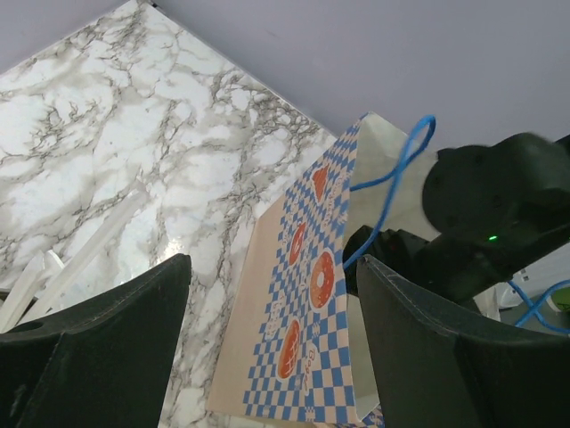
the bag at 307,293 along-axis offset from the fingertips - 6 cm.
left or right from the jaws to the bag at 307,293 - Right.
